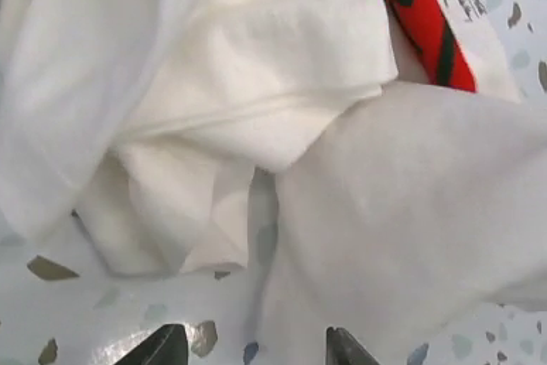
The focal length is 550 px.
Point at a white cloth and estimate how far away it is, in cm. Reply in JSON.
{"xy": [233, 10], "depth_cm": 17.6}
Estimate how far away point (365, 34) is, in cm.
18.0
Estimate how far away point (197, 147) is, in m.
0.18
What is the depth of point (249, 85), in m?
0.18
